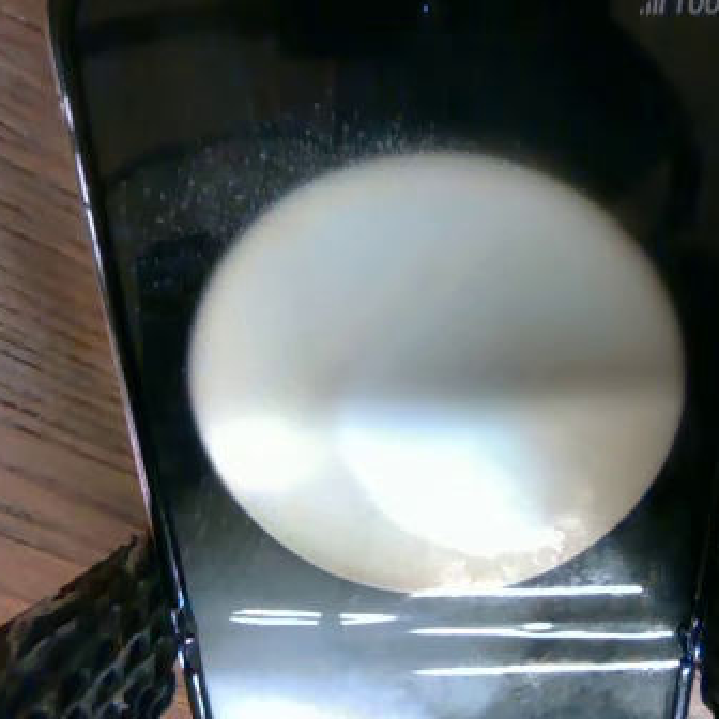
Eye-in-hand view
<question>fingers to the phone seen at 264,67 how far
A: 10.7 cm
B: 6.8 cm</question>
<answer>B: 6.8 cm</answer>
